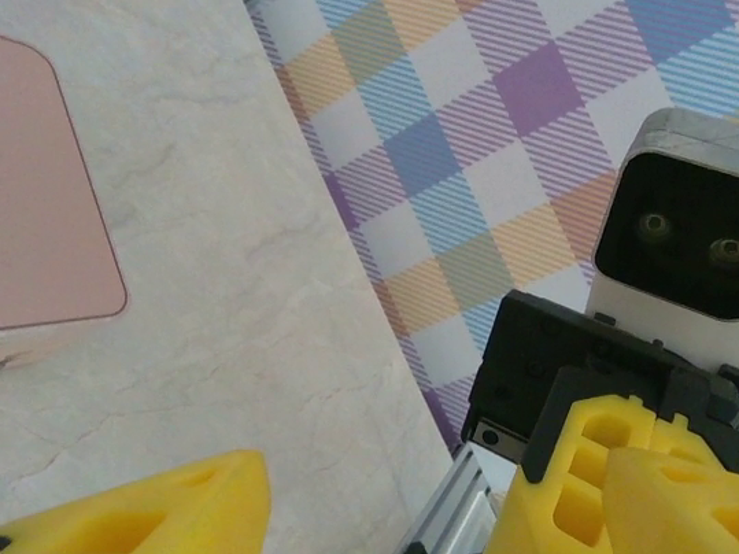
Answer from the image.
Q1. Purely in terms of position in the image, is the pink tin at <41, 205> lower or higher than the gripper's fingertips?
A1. Higher

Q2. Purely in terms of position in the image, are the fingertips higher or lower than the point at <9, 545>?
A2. Higher

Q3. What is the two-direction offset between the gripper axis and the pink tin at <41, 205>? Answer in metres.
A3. Left by 0.209 meters, then down by 0.020 meters

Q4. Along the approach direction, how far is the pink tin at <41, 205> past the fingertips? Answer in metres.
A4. 0.205 meters

